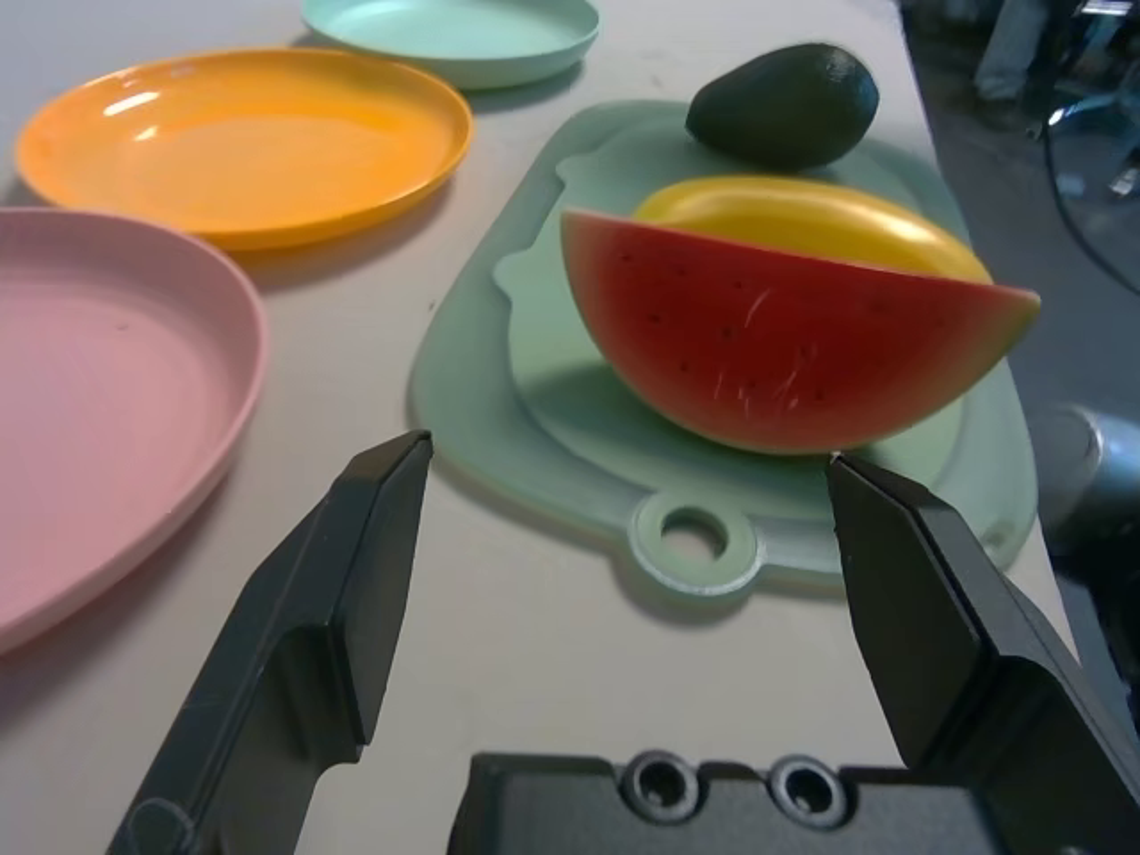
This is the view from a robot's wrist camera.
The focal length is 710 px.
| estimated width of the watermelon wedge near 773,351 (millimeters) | 55 |
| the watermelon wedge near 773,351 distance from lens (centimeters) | 19.1 |
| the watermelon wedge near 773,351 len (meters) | 0.106 |
